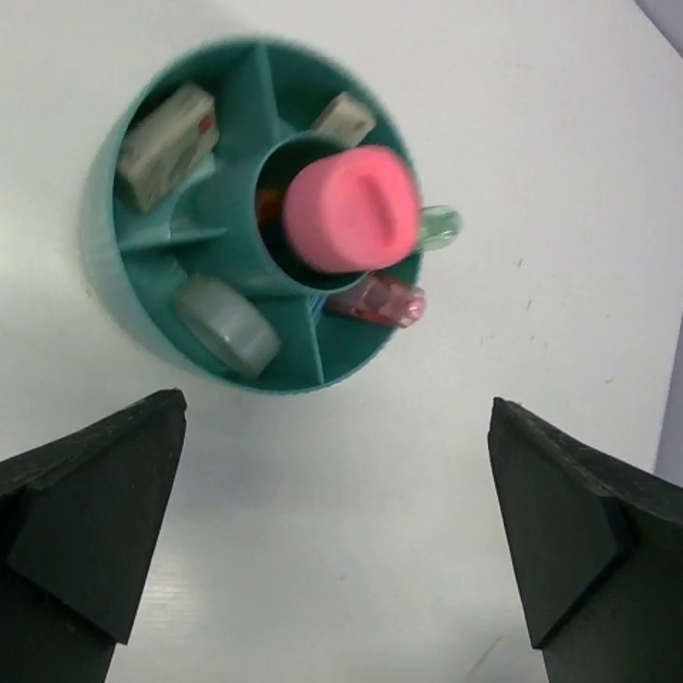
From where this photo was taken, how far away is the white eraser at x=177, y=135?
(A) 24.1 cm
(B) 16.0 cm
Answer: A
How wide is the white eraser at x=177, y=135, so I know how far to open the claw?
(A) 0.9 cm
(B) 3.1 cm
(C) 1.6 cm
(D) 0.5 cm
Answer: B
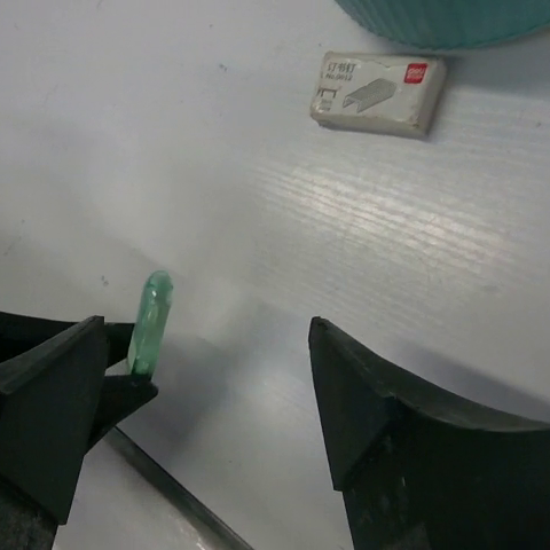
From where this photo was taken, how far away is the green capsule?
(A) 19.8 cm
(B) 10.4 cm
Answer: A
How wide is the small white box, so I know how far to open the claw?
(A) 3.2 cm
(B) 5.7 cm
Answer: A
